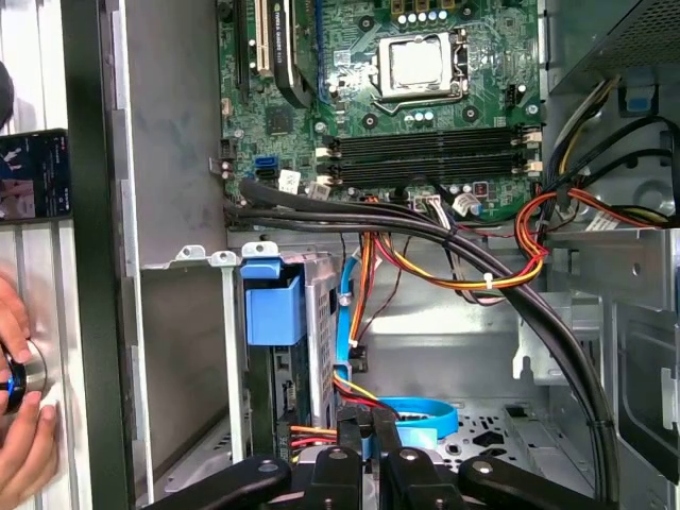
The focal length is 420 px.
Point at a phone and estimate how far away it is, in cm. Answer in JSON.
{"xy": [34, 158], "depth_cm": 37.4}
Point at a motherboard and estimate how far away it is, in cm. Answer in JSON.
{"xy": [388, 100], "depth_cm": 31.9}
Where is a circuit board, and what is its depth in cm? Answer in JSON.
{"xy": [260, 121], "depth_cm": 33.6}
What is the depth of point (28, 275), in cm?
39.5
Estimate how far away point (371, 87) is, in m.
0.322
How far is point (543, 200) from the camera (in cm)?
28.1
